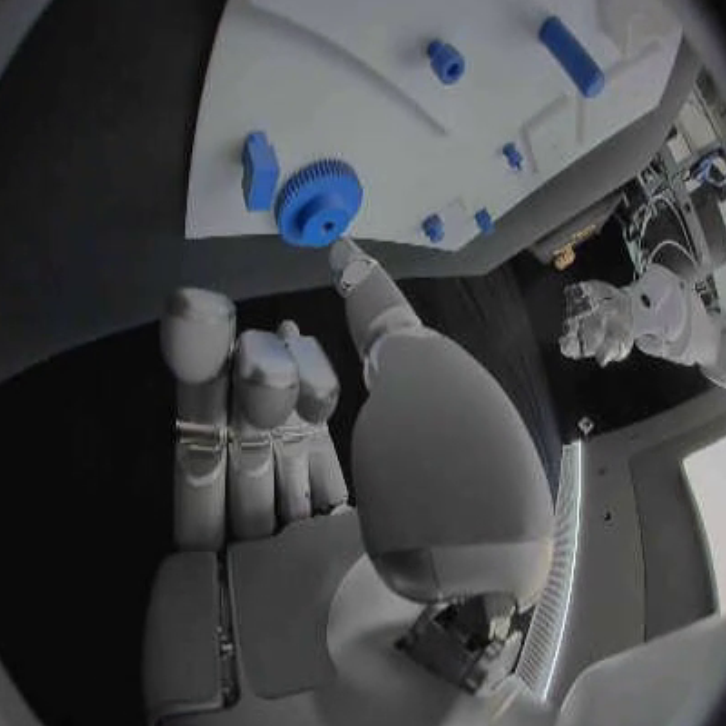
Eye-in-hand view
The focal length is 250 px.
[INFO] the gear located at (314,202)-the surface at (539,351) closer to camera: the gear located at (314,202)
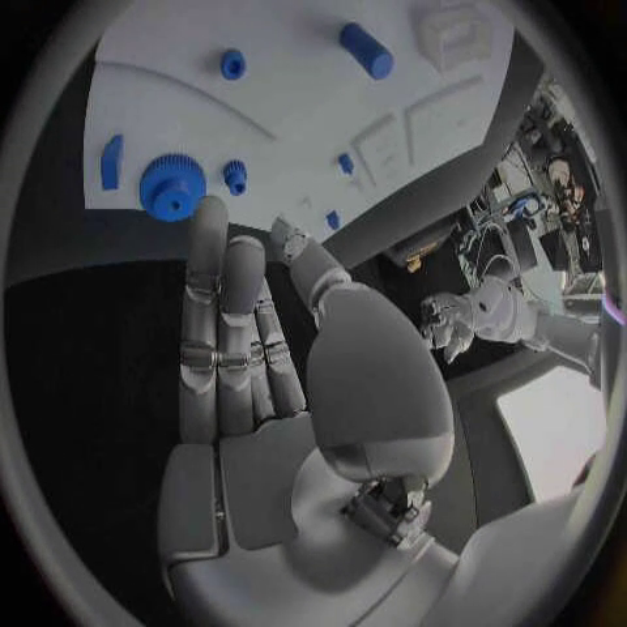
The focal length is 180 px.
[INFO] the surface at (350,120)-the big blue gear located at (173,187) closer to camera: the big blue gear located at (173,187)
